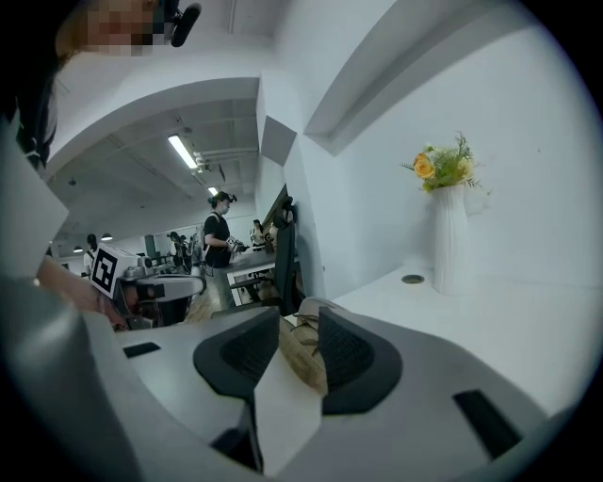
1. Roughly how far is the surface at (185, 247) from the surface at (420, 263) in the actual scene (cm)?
About 361.5 centimeters.
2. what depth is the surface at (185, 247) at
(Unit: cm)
I'd estimate 255.3 centimeters.
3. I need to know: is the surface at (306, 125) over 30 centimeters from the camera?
Yep
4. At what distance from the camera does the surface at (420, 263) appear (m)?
About 0.407 meters from the camera.
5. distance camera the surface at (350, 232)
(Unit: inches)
Depth: 29.6 inches.
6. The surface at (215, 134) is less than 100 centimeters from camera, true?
Nope
